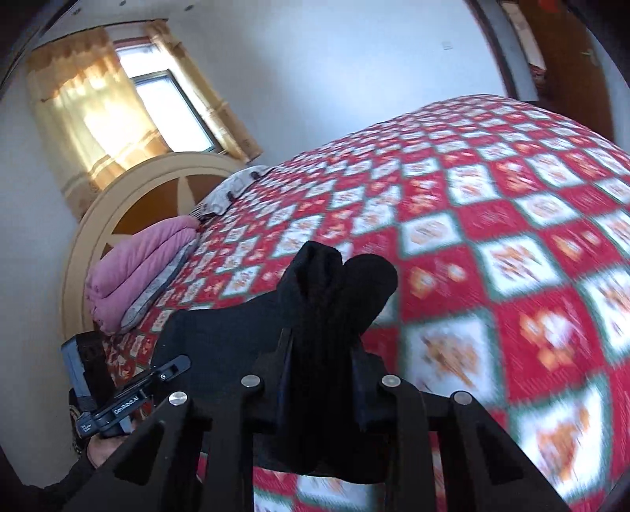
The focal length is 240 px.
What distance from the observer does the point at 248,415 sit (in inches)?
2.42

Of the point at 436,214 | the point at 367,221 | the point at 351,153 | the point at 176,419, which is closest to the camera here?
the point at 176,419

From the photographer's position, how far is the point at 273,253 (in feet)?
1.682

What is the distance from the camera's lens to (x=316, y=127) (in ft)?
6.744

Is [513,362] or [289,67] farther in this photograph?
[289,67]

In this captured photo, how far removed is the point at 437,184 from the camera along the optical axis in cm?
40.2

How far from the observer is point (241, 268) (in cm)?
53.2

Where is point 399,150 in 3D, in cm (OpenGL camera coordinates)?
(25.4, 36.9, -64.3)

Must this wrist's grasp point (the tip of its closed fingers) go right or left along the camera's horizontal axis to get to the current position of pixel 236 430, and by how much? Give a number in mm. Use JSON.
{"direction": "left", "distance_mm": 23}

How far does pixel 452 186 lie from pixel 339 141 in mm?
1044

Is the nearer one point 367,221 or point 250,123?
point 367,221

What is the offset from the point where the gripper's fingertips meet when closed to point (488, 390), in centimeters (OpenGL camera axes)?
(13.4, -5.7, -0.8)

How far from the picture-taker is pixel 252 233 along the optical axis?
0.685 meters

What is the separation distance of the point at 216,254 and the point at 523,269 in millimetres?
757

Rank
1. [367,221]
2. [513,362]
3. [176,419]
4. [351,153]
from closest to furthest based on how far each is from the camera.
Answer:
[176,419] < [513,362] < [367,221] < [351,153]

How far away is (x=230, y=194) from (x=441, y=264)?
1175mm

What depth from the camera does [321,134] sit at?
2105 millimetres

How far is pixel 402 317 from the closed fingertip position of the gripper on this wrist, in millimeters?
143

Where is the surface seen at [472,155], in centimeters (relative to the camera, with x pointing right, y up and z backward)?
(35.0, 26.0, -41.4)

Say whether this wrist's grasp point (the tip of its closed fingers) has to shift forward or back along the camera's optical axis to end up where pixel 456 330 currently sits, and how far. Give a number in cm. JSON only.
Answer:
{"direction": "forward", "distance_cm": 6.4}

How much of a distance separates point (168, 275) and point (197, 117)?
155.5 cm

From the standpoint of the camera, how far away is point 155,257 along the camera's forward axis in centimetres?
74.2

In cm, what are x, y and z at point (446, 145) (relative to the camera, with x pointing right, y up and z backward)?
(34.8, 33.8, -51.8)

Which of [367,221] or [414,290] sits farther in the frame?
[367,221]

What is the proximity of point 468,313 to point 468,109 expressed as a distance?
103.5 cm

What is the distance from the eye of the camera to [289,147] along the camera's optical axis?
2276 millimetres

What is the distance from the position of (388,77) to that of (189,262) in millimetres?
2105
